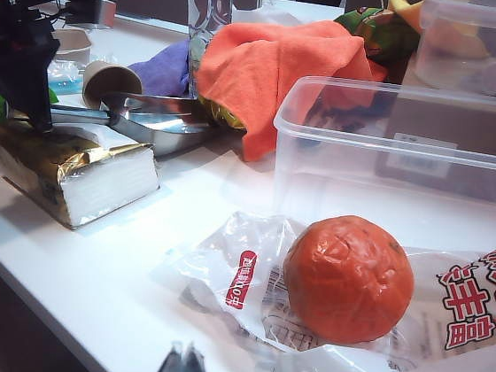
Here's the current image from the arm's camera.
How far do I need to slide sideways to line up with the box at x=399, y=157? right: 0.141 metres
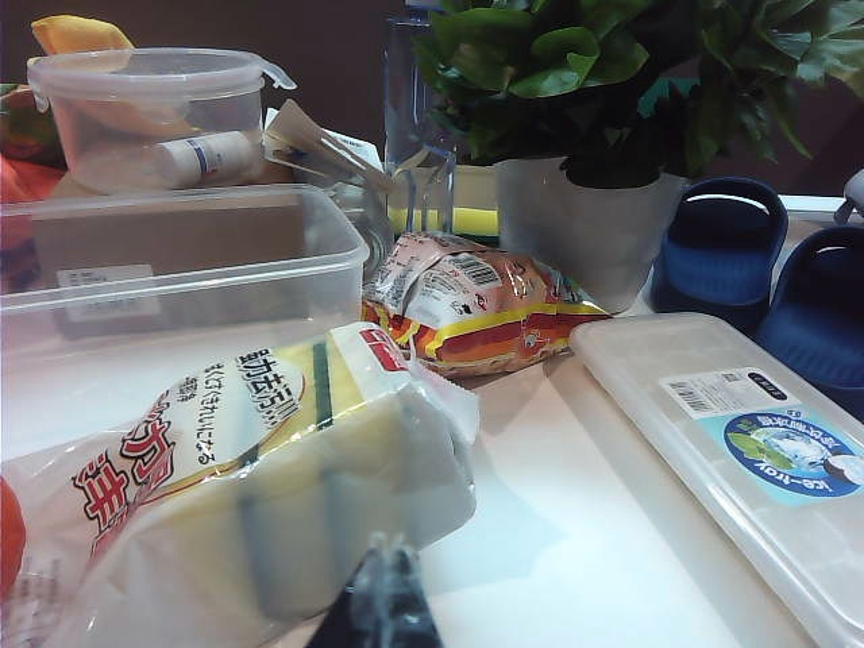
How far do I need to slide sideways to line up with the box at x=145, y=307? left: 0.137 metres
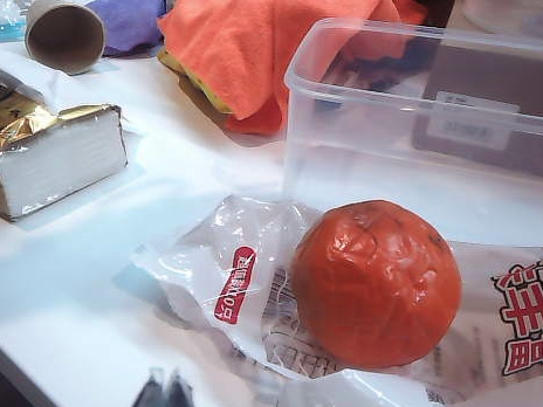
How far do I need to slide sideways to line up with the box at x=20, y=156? left: 0.109 metres
